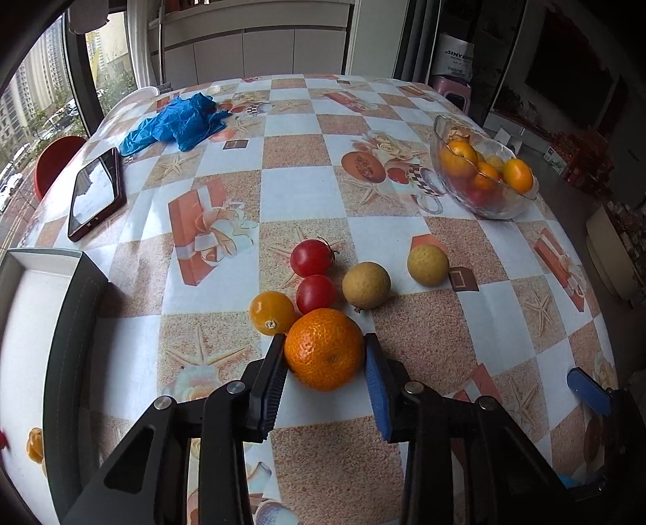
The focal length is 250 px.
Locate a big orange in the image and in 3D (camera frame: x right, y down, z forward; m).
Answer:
[324,348], at (-0.001, 0.029, 0.099)

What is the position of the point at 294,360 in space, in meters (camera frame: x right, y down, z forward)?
(-0.013, 0.036, 0.102)

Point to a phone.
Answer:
(94,194)

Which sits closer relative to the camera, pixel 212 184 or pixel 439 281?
pixel 439 281

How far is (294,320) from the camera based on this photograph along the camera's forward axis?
0.402 ft

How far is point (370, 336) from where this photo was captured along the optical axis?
0.378 feet

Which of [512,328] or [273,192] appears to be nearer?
[512,328]

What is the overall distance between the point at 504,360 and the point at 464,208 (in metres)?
0.143

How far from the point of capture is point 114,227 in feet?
0.526

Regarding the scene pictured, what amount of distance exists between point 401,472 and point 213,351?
0.398 feet

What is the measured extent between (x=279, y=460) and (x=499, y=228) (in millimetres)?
257

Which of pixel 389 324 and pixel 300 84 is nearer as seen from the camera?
pixel 389 324

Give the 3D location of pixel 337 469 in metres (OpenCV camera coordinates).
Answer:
(0.006, 0.095, 0.097)

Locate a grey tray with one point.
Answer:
[68,318]

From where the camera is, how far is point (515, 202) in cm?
15.9

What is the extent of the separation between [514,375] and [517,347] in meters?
0.022

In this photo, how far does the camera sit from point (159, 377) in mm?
110

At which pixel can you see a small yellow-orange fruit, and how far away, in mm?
[271, 312], 118 mm

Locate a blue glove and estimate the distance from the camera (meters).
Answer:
[177, 125], 0.206 meters

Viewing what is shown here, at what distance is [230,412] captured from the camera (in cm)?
6.5

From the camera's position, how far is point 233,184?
0.624 ft

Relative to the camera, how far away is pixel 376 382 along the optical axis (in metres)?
0.086
